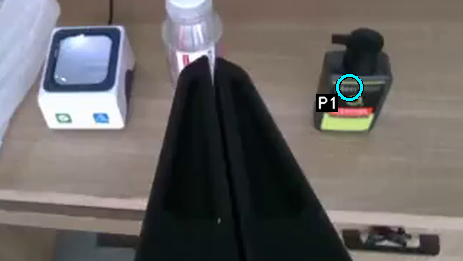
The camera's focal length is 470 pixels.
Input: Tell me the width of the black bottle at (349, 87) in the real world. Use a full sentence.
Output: The physical width of the black bottle at (349, 87) comes out to 6.5cm.
